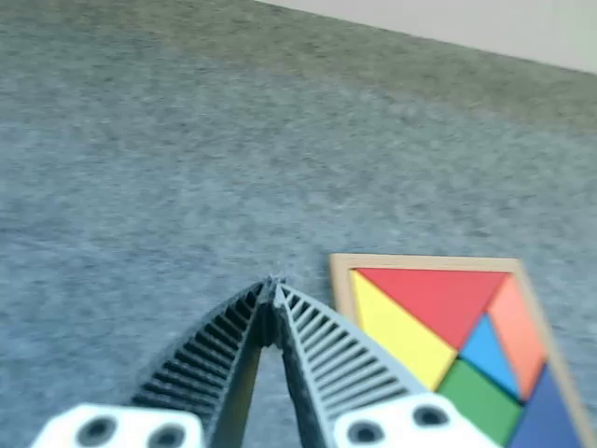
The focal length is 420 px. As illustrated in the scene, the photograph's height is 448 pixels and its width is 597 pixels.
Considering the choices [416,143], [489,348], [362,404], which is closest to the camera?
[362,404]

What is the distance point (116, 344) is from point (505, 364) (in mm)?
196

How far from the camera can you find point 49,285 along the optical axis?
0.701 ft

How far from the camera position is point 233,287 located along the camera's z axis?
0.757 ft

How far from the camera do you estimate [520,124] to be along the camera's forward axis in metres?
0.36

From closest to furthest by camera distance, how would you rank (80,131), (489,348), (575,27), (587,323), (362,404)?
(362,404)
(489,348)
(587,323)
(80,131)
(575,27)

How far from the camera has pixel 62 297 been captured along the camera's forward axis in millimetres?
211

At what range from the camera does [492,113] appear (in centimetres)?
36.7

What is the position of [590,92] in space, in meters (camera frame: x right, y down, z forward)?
(0.288, -0.129, 0.414)

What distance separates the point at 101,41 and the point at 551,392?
1.267 feet

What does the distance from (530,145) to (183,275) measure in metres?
0.30

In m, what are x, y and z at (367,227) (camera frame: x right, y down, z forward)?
(0.045, 0.002, 0.271)

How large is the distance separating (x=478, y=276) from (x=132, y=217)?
0.21 meters

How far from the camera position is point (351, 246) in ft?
0.85

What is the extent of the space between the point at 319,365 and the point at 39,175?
0.23 meters

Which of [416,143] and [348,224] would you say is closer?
[348,224]

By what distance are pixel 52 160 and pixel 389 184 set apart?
0.22 meters

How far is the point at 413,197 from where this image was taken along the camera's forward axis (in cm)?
29.4

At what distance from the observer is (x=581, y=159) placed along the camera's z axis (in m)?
0.35

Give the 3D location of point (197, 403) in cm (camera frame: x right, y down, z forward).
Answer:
(-2.0, 3.5, 8.2)

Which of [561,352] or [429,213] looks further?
[429,213]

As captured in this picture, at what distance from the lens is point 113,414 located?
7.3 centimetres
